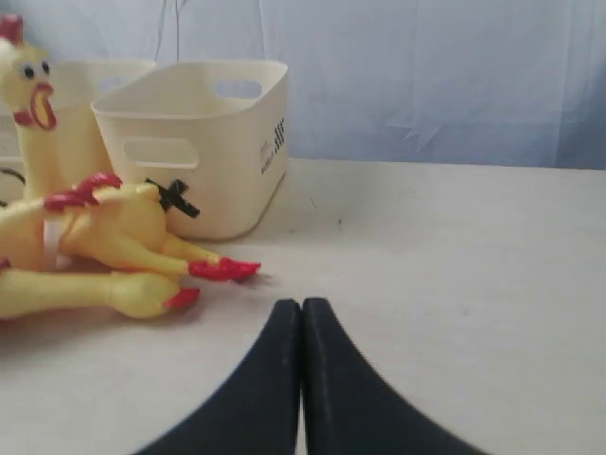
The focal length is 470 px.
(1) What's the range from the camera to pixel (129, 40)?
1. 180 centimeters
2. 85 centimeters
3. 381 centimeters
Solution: 2
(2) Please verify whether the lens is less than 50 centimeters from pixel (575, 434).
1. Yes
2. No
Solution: 1
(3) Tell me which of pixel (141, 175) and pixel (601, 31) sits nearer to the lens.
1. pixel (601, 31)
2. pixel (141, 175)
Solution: 2
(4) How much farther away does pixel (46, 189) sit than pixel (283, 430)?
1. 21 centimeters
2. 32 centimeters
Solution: 2
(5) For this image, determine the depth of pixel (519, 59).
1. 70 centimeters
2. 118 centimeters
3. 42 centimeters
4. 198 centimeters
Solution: 1
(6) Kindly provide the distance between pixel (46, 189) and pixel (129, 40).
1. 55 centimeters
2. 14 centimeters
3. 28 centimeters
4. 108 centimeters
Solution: 1
